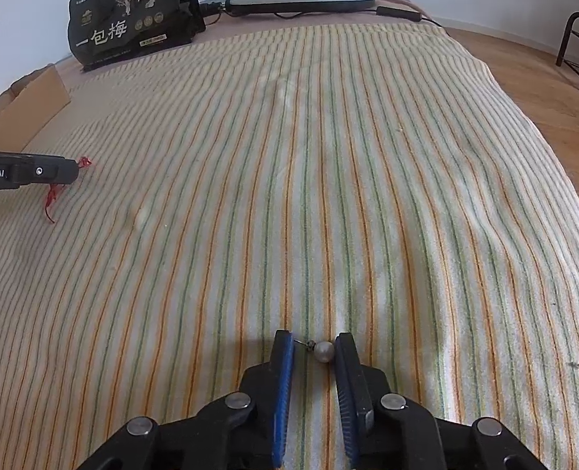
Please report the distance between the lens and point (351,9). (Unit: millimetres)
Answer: Close to 395mm.
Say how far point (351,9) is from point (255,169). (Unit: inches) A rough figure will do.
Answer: 15in or so.
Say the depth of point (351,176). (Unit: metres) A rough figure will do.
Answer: The depth is 0.17m.
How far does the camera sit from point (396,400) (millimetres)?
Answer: Roughly 71mm.
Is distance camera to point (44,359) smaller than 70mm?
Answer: no
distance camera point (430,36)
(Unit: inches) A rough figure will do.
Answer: It's roughly 12in from the lens.
